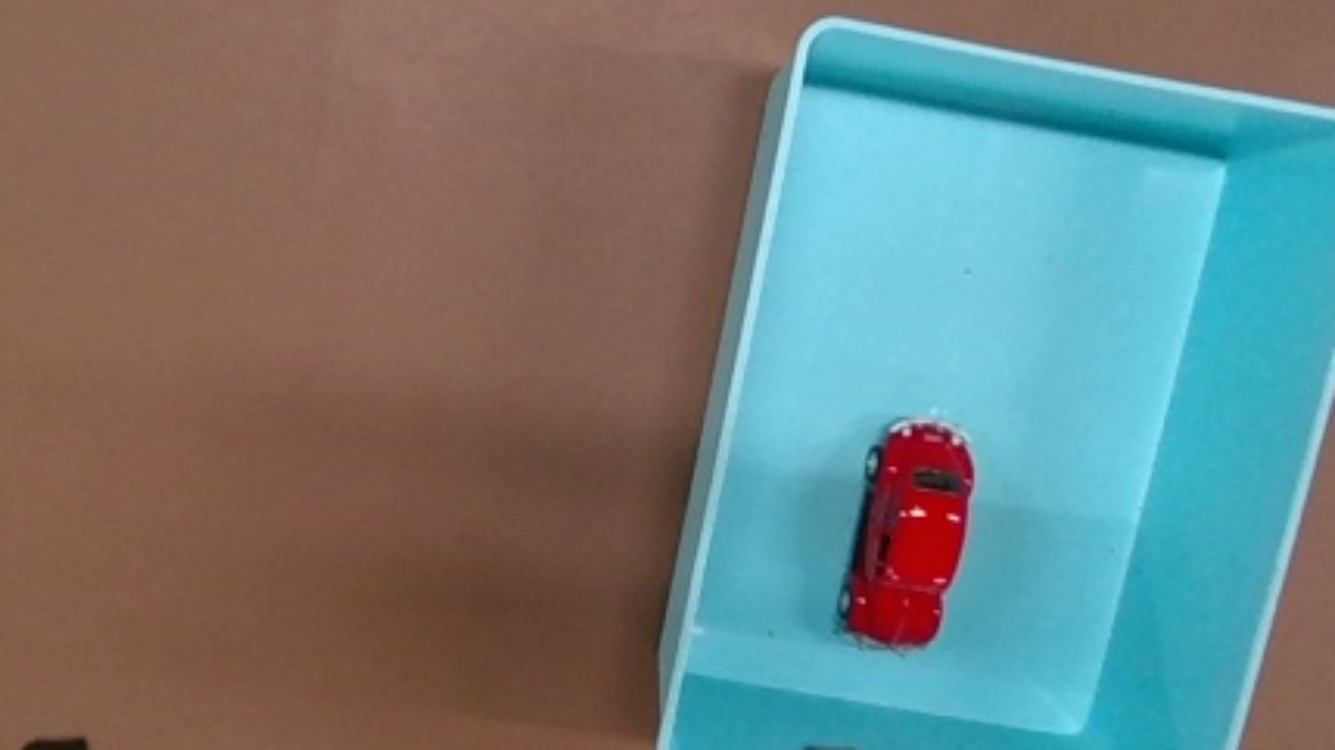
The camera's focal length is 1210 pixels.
1. The toy @ (913, 530) — depth in centimeters? Return JSON.
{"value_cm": 54.3}
2. Hey, how wide's the toy @ (913, 530) in centimeters? Return JSON.
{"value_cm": 4.7}
3. Where along the depth axis is the box @ (1280, 465), counting from the camera in centimeters? Return JSON.
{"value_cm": 49.7}
4. Measure longest side of the toy @ (913, 530). Give it in centimeters. Return JSON.
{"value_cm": 11.0}
